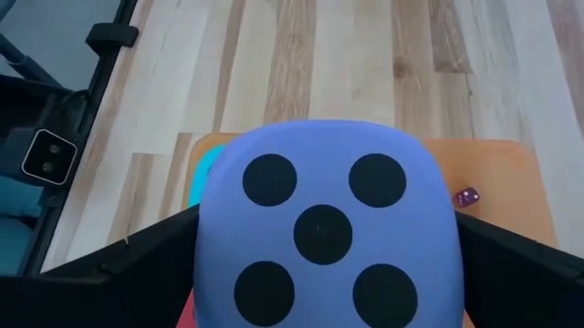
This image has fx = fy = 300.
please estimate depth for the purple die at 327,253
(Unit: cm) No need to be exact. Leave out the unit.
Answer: 8
